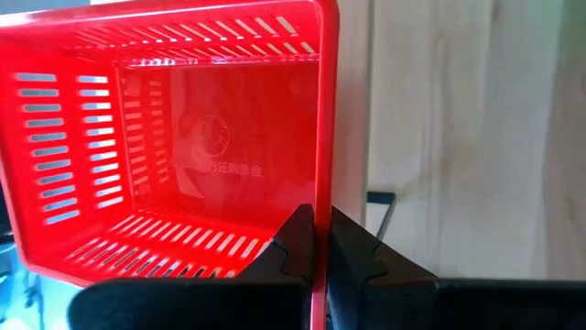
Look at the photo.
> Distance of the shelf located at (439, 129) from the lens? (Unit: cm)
Its depth is about 25.6 centimeters.
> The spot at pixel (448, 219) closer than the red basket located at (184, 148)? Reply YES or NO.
NO.
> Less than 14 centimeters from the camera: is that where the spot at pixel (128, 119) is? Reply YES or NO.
NO.
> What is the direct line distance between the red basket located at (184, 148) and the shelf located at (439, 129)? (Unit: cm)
Roughly 20.8 centimeters.
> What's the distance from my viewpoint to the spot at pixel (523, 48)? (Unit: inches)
Somewhere near 8.9 inches.
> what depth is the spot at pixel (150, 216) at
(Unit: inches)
7.6 inches or so.
